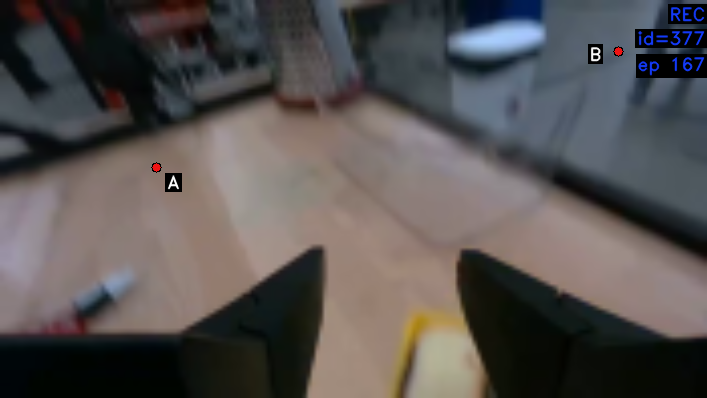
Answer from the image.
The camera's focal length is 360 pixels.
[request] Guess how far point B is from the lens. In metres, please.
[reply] 2.964 metres
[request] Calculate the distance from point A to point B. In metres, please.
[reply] 3.692 metres
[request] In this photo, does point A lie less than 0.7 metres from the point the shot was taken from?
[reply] yes
